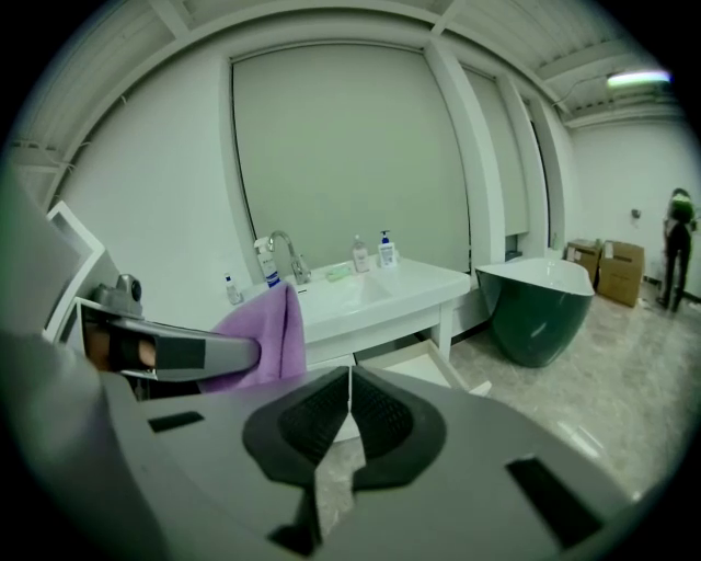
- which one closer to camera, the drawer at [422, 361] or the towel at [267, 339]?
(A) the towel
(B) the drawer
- (A) the towel
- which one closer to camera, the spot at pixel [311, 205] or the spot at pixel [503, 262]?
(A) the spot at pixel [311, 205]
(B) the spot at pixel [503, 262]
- (A) the spot at pixel [311, 205]
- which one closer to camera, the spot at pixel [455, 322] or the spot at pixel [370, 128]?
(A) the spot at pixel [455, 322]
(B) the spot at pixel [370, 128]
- (B) the spot at pixel [370, 128]
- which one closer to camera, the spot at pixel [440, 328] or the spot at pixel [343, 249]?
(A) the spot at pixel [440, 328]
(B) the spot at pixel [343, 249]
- (A) the spot at pixel [440, 328]
